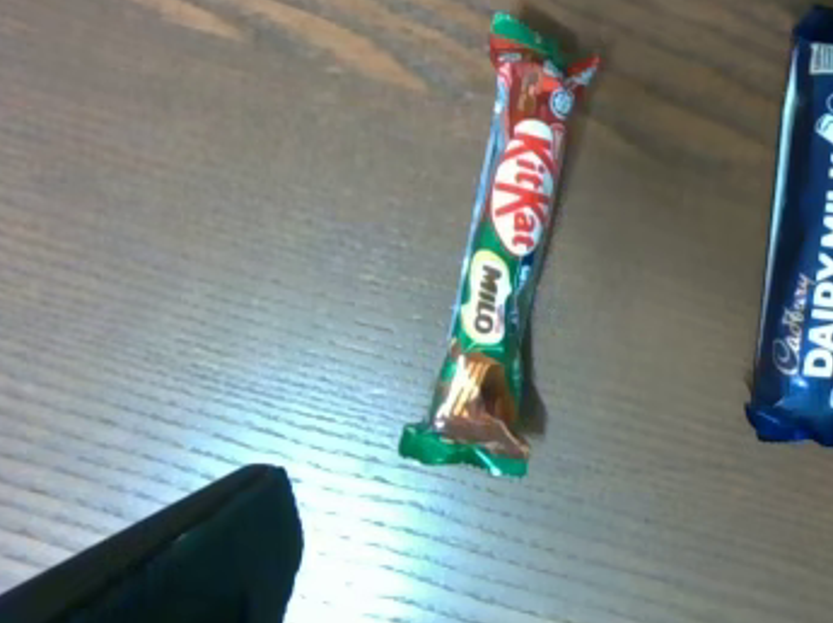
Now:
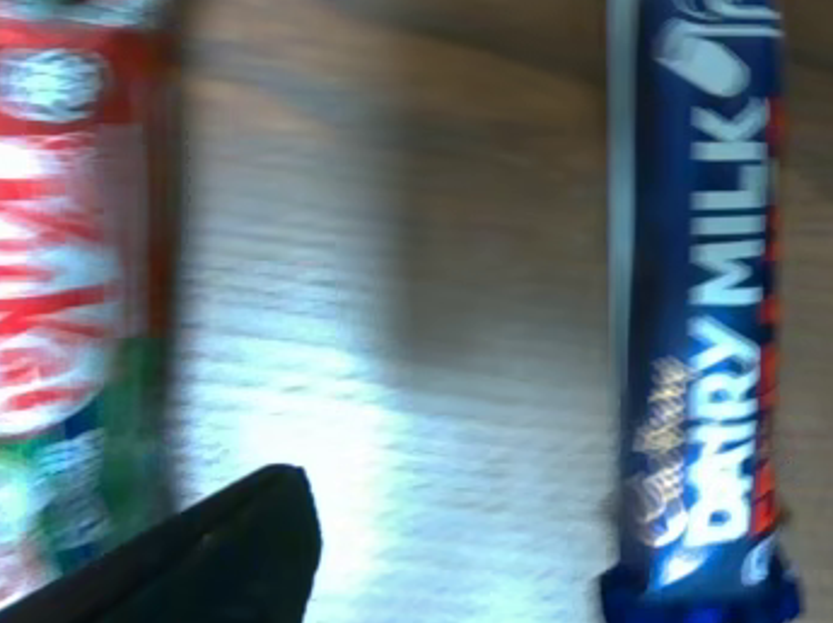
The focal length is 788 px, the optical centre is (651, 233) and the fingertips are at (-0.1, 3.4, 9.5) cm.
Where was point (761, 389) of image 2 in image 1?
out of view
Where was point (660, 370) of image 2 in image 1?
[802, 278]
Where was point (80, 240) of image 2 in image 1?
[549, 172]
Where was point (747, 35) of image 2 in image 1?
out of view
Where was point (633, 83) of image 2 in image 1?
[791, 142]
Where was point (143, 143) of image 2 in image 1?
[567, 138]
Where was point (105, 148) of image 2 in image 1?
[564, 135]
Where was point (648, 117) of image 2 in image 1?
[805, 155]
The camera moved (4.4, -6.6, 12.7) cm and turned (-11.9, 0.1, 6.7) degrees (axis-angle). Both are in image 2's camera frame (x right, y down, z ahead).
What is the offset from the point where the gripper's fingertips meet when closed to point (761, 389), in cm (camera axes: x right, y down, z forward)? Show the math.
In image 1: out of view, so can't triangulate
Depth ~ 12.7 cm
Right of the camera = (x - centre x) * depth / focal length = (761 - 651) * 12.7 / 788 = 1.8 cm
Down from the camera = (y - centre y) * depth / focal length = (389 - 233) * 12.7 / 788 = 2.5 cm
Offset = (right, down, depth) - fingertips = (1.8, 2.5, 12.7) - (-0.1, 3.4, 9.5) = (1.9, -0.9, 3.2) cm
Between the fingers? no
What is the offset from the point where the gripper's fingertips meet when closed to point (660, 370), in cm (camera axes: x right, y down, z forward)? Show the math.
In image 1: (802, 278)
Lens distortion: small
Corrected for the turn = (802, 278) rotated by (11.9, -0.1, -6.7) degrees = (797, 96)
Disparity in y = 96 - 370 = -274 px
Pixels from centre = 96 - 233 = -137 px
Depth = (focal length * move down - pixels from centre * move ahead) / disparity = (788 * (-6.6) - (-137) * 12.7) / (-274) = (-5200.8 - (-1739.9)) / (-274) = -3460.9 / (-274) = 12.6 cm
Right of the camera = (x - centre x) * depth / focal length = (660 - 651) * 12.6 / 788 = 0.1 cm
Down from the camera = (y - centre y) * depth / focal length = (370 - 233) * 12.6 / 788 = 2.2 cm
Offset = (right, down, depth) - fingertips = (0.1, 2.2, 12.6) - (-0.1, 3.4, 9.5) = (0.2, -1.2, 3.1) cm
Between the fingers? no
